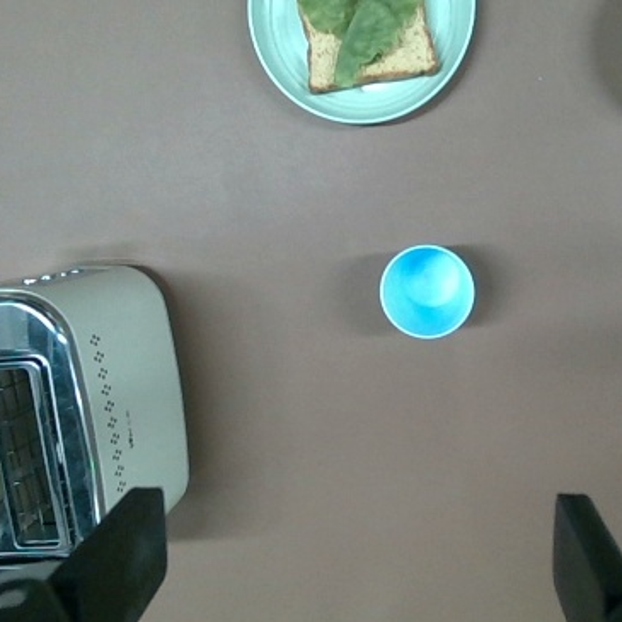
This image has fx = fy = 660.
Query: Give me the depth of the blue cup at (428, 290). (in mm) Leave out the unit.
Result: 617
Query: Would you mind estimating how wide the blue cup at (428, 290) is? (in mm) Leave out the unit.
Result: 82
